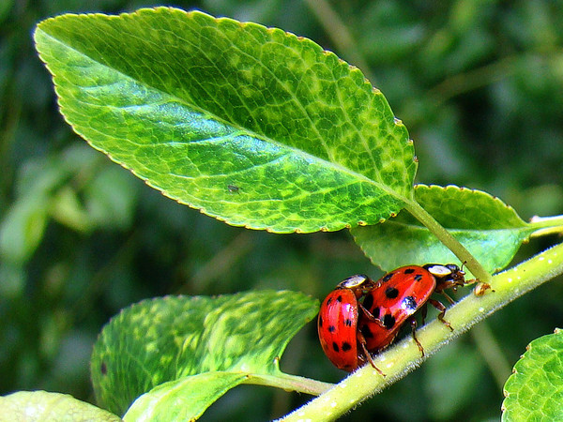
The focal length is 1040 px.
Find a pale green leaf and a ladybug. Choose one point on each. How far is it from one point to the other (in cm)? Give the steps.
Pale green leaf: at (194, 339), depth ~ 6.3 cm
Ladybug: at (404, 301), depth ~ 6.3 cm
Difference in the image plane ~ 1.3 cm
Depth difference = 6.3 - 6.3 = 0.0 cm
Straight-line distance = sqrt(difference in the image plane**2 + depth difference**2) = sqrt(1.3**2 + 0.0**2) = 1.3 cm
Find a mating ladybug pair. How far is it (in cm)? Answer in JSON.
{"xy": [380, 310], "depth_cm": 6.4}
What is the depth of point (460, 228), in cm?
6.2
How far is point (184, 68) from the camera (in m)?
0.056
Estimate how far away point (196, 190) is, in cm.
5.6
